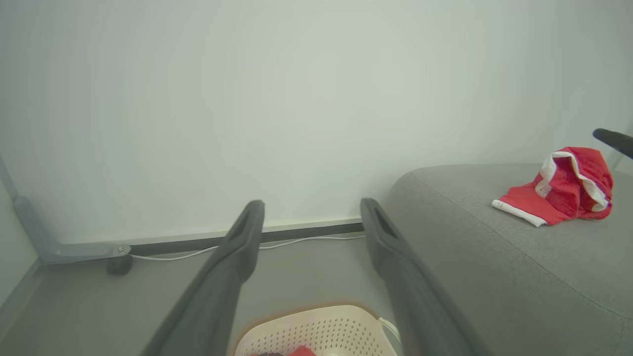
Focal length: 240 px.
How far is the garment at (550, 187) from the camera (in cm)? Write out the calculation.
True span: about 13.5 cm
Edges: (547, 156), (555, 224)
Span in pixels = sqrt((555 - 547)^2 + (224 - 156)^2) = 68 px
Distance = focal length * true span / span in pixels = 240 * 13.5 / 68 = 47.6 cm
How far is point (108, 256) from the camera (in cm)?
64.4
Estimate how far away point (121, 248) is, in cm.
66.7
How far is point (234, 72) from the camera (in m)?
0.56
